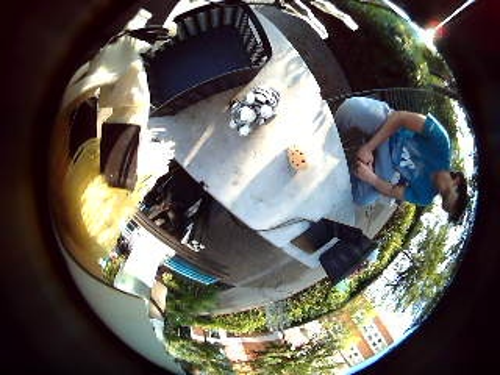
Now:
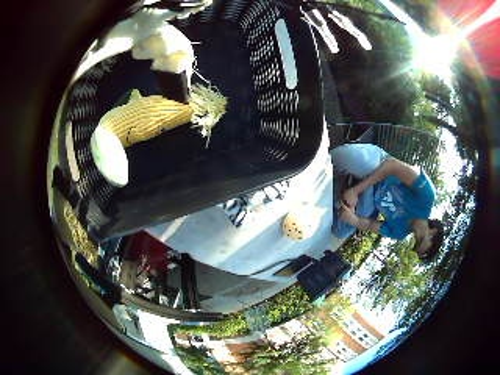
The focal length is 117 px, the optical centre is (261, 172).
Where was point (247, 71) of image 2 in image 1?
[243, 46]
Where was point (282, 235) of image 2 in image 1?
[291, 173]
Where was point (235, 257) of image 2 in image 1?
[247, 193]
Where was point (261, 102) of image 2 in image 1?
[252, 57]
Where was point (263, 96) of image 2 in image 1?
[251, 54]
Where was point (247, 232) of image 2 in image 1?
[256, 159]
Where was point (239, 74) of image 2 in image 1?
[239, 48]
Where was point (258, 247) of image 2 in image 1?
[269, 185]
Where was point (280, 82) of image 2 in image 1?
[255, 42]
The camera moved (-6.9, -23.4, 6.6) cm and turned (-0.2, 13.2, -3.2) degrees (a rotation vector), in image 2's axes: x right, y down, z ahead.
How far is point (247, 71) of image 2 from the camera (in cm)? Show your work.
In image 1: (243, 46)
Lens distortion: too large to triangulate
Estimated depth ≈ 17.7 cm
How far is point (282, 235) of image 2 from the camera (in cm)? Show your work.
In image 1: (291, 173)
Lens distortion: too large to triangulate
Estimated depth ≈ 42.7 cm
